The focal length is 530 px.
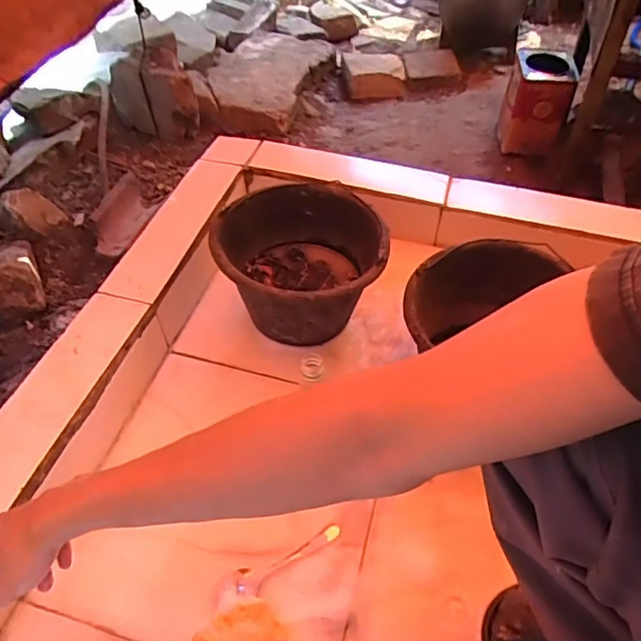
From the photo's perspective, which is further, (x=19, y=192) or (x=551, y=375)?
(x=19, y=192)

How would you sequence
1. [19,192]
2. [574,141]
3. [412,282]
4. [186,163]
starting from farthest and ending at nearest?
[186,163] > [574,141] > [19,192] > [412,282]

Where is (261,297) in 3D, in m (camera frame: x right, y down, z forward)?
(-0.086, -0.034, 0.781)

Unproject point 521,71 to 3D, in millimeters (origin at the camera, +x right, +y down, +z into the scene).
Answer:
(599, -740, 1586)

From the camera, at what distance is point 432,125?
1.756 meters

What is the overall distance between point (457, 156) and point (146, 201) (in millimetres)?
917

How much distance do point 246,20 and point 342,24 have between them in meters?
0.503

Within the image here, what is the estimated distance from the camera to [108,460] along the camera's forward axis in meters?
0.777

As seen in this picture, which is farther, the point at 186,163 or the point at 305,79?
the point at 305,79

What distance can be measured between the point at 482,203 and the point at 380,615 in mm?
799

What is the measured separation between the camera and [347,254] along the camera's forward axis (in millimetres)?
944

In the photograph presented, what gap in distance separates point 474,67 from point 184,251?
1886 millimetres

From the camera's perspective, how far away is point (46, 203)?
1.270 m

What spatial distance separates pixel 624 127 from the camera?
4.422 feet

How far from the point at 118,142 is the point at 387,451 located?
1649 mm

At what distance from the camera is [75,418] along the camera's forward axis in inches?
27.14

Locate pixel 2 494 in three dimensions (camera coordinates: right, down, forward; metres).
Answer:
(-0.377, 0.206, 0.632)

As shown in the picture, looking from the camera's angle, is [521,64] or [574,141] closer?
[574,141]

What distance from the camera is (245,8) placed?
87.15 inches

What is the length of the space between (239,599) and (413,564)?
0.219m

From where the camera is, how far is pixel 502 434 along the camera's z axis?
0.251 meters

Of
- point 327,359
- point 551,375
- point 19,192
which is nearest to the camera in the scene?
point 551,375

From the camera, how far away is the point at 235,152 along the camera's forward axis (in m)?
1.109
